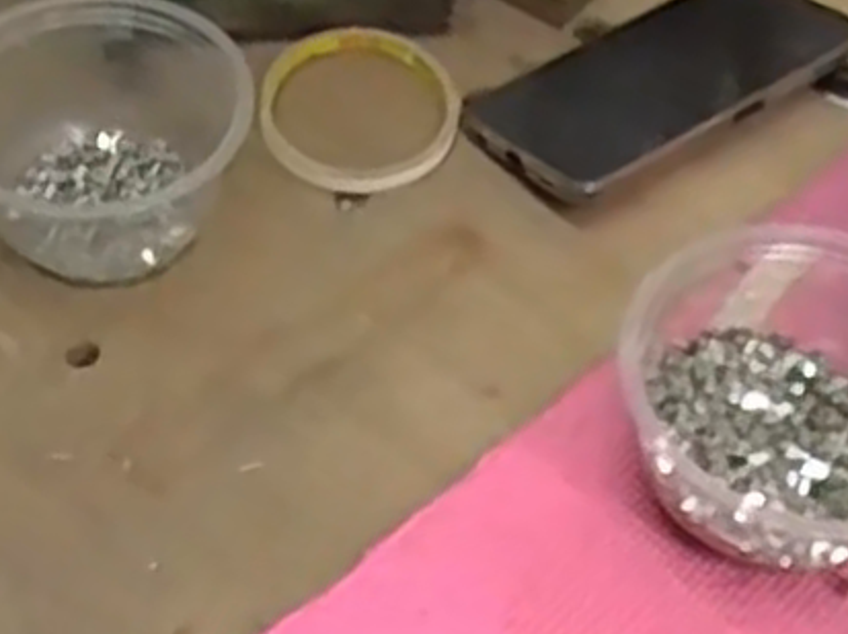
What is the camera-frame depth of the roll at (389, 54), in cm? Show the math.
Opposite edges: (257, 113), (461, 113)
Actual size across the view ≈ 8.5 cm
Size in the image = 461 - 257 = 204 px
Focal length ≈ 1440 px
Distance = focal length × actual size / size in the image = 1440 × 8.5 / 204 = 60.0 cm
